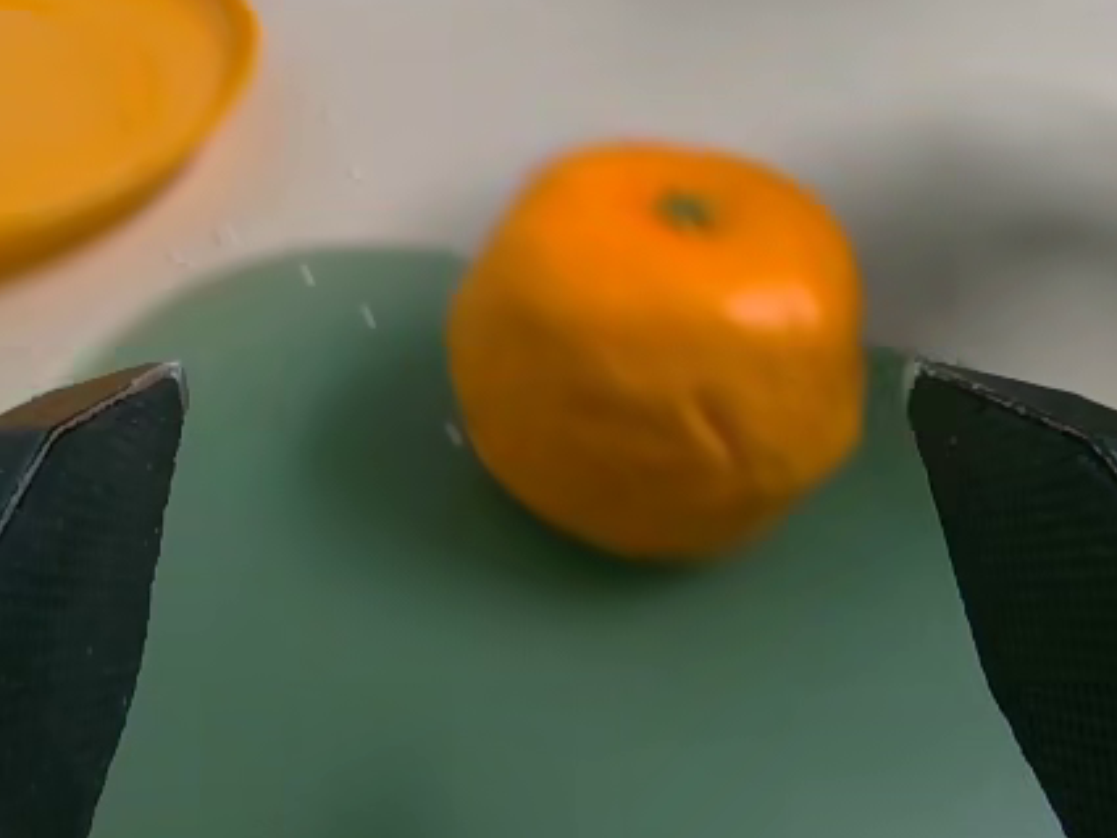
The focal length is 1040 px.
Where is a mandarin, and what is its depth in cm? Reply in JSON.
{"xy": [655, 342], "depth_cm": 15.0}
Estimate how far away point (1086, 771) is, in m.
0.074
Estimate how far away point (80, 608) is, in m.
0.074
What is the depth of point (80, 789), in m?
0.072
